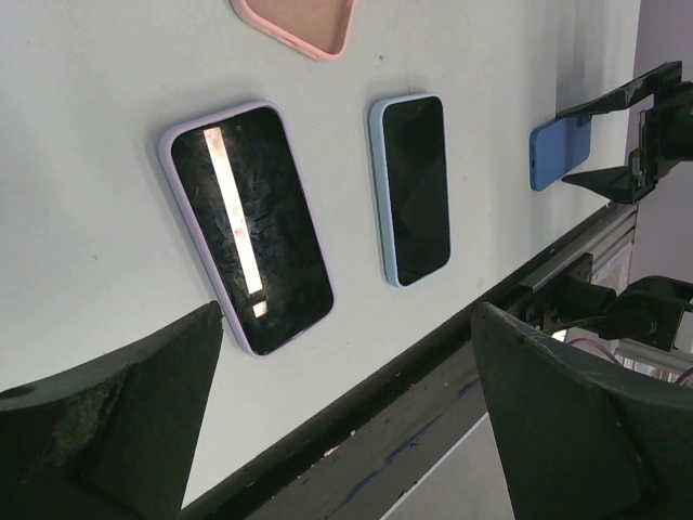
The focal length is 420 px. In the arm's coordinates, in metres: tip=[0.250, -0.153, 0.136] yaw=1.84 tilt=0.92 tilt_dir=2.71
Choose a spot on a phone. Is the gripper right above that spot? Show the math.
Phone: pixel (230, 165)
Going straight down, the gripper lands at: (211, 258)
Gap right in the picture ~ 0.013 m
Gap up in the picture ~ 0.051 m
Picture right, in the arm's axes = (cos(yaw), sin(yaw)) = (cos(1.84), sin(1.84)) = (-0.266, 0.964)
Picture up, in the arm's axes = (-sin(yaw), cos(yaw)) = (-0.964, -0.266)
Move = gap right * picture right + gap up * picture up = 0.013 * (-0.266, 0.964) + 0.051 * (-0.964, -0.266) = (-0.053, -0.001) m
New position = tip + move = (0.250, -0.153) + (-0.053, -0.001) = (0.197, -0.154) m
Distance to move = sqrt((-0.053)**2 + (-0.001)**2) = 0.053 m
Lined up (within 0.02 m)? 0.053 >= 0.02, so no
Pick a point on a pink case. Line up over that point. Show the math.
Pink case: pixel (311, 26)
Going straight down, the gripper lands at: (211, 258)
Gap right in the picture ~ 0.076 m
Gap up in the picture ~ 0.135 m
Picture right, in the arm's axes = (cos(yaw), sin(yaw)) = (cos(1.84), sin(1.84)) = (-0.266, 0.964)
Picture up, in the arm's axes = (-sin(yaw), cos(yaw)) = (-0.964, -0.266)
Move = gap right * picture right + gap up * picture up = 0.076 * (-0.266, 0.964) + 0.135 * (-0.964, -0.266) = (-0.150, 0.037) m
New position = tip + move = (0.250, -0.153) + (-0.150, 0.037) = (0.100, -0.116) m
Distance to move = sqrt((-0.150)**2 + 0.037**2) = 0.154 m
Lined up before moving (within 0.02 m)? 0.154 >= 0.02, so no
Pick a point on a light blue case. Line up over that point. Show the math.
Light blue case: pixel (379, 108)
Going straight down, the gripper lands at: (211, 258)
Gap right in the picture ~ 0.130 m
Gap up in the picture ~ 0.090 m
Picture right, in the arm's axes = (cos(yaw), sin(yaw)) = (cos(1.84), sin(1.84)) = (-0.266, 0.964)
Picture up, in the arm's axes = (-sin(yaw), cos(yaw)) = (-0.964, -0.266)
Move = gap right * picture right + gap up * picture up = 0.130 * (-0.266, 0.964) + 0.090 * (-0.964, -0.266) = (-0.121, 0.101) m
New position = tip + move = (0.250, -0.153) + (-0.121, 0.101) = (0.129, -0.052) m
Distance to move = sqrt((-0.121)**2 + 0.101**2) = 0.158 m
Lined up before moving (within 0.02 m)? 0.158 >= 0.02, so no
